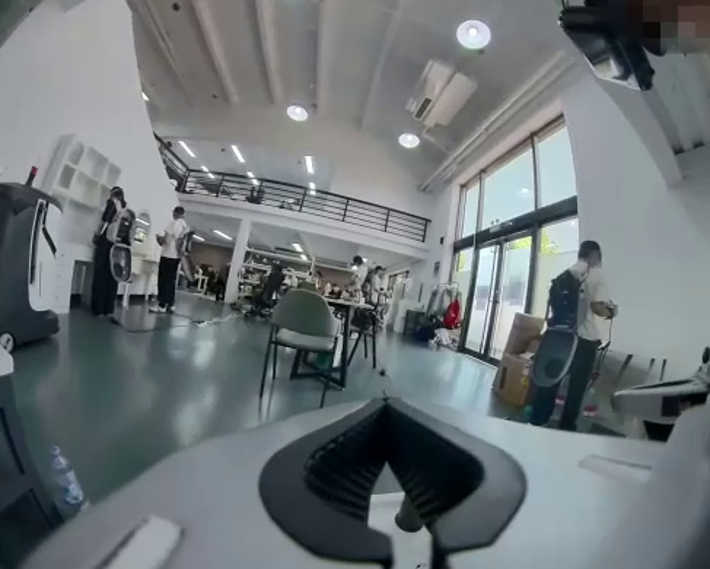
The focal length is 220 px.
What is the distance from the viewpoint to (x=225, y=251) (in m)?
6.730

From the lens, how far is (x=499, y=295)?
11.734 feet

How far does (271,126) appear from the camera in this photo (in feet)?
19.610

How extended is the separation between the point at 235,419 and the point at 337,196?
626.1 centimetres

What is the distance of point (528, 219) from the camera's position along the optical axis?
305.6cm

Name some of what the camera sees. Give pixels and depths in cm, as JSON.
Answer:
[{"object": "chair", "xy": [302, 331], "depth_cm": 137.2}]

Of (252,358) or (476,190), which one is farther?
(476,190)

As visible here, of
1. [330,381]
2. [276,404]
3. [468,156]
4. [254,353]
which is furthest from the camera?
[468,156]

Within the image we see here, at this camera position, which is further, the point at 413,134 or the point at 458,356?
the point at 413,134

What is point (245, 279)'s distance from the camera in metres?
5.902

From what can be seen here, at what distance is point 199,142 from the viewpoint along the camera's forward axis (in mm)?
6020

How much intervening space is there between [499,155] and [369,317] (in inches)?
186.61

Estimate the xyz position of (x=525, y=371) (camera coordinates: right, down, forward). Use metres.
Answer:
(1.685, 0.875, 1.716)

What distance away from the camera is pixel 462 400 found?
1.795 m

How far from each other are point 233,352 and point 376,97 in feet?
21.477

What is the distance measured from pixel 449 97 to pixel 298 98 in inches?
177.01

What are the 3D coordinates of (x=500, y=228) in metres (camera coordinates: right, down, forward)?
(2.858, -1.147, 3.727)

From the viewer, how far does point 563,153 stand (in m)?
2.434
